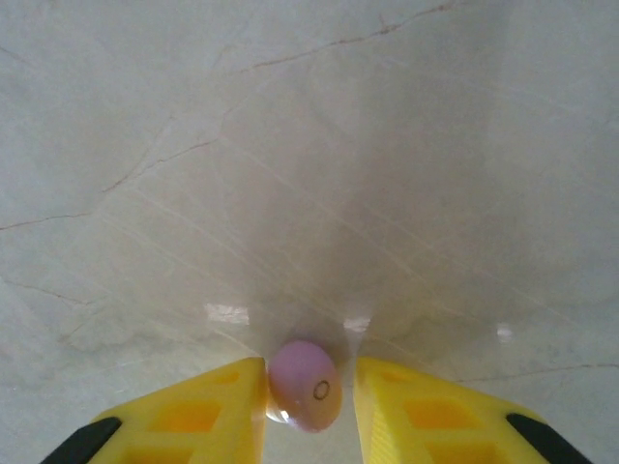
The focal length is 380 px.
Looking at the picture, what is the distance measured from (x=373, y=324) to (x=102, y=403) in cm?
9.5

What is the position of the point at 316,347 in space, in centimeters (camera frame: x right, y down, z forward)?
(0.3, 2.6, 8.8)

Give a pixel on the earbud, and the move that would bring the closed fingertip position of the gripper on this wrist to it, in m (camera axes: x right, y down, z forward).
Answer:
(305, 388), offset (-0.001, -0.001, -0.010)

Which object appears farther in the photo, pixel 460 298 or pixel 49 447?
pixel 49 447

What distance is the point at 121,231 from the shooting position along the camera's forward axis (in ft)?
0.30

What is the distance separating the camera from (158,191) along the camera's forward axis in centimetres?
8.4

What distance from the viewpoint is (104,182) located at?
0.281 feet

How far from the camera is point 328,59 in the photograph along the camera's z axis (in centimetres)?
6.5

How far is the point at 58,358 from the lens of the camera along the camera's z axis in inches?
4.60

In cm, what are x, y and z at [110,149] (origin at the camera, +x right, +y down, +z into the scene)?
(-4.2, -1.8, 8.2)

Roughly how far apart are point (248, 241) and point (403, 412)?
0.148ft

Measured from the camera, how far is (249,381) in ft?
0.25

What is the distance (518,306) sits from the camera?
7.5 cm

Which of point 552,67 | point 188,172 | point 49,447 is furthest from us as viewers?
point 49,447

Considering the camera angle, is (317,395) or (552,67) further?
(317,395)

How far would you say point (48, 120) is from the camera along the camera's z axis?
0.271ft

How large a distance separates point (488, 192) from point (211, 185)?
0.05 m

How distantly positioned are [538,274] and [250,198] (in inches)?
2.29
